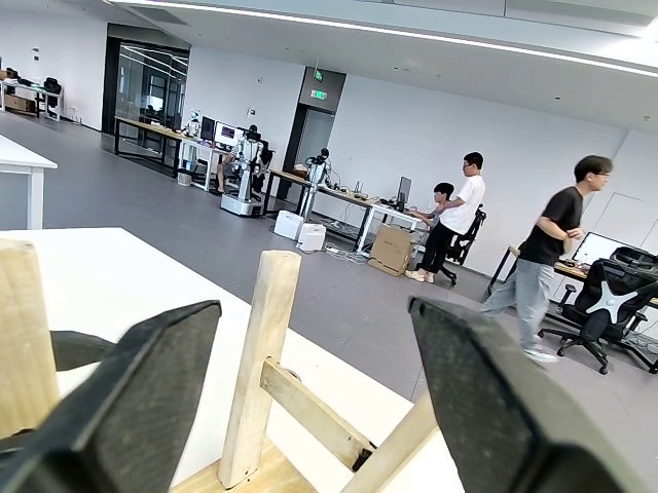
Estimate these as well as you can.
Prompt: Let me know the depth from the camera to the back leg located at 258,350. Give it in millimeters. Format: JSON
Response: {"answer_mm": 217}

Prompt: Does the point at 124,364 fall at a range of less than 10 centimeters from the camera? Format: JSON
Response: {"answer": true}

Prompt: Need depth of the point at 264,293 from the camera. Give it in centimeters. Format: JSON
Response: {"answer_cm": 20.6}

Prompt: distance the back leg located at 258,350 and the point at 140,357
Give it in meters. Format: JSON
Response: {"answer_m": 0.159}

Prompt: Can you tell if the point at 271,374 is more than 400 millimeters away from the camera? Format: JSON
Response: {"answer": false}

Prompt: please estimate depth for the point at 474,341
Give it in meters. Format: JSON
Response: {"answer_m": 0.067}

